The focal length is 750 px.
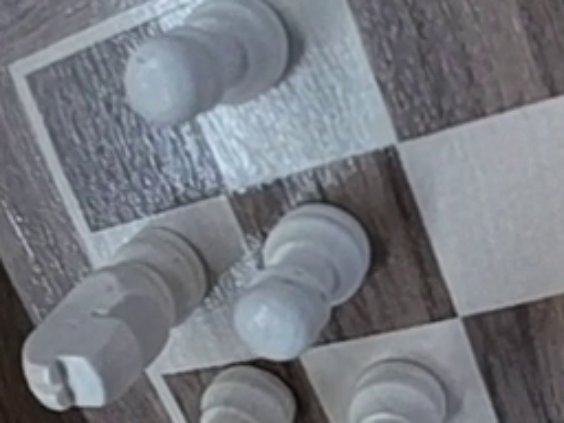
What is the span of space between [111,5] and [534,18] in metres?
0.066

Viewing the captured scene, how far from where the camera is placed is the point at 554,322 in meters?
0.112

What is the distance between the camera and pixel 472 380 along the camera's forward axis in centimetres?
12.1

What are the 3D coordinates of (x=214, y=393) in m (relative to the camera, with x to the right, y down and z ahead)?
(-0.012, 0.032, 0.129)

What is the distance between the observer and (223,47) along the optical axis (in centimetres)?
9.6

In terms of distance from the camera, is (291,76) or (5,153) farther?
(5,153)

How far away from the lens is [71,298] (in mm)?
111

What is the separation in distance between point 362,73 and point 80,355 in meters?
0.056

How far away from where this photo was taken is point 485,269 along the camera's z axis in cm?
11.3

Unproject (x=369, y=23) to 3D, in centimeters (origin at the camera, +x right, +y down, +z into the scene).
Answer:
(1.2, -2.7, 10.4)

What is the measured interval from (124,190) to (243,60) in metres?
0.040

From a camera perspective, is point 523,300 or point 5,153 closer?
point 523,300

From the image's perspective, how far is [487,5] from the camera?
0.320 feet

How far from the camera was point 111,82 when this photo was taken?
0.121 metres

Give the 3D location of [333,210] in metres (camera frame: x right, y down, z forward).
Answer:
(0.008, 0.000, 0.114)

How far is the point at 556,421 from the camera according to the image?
11.9 centimetres

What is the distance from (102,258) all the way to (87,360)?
40 mm

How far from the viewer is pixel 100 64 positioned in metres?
0.121

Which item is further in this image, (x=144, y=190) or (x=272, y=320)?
(x=144, y=190)

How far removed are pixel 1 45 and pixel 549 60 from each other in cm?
9.3
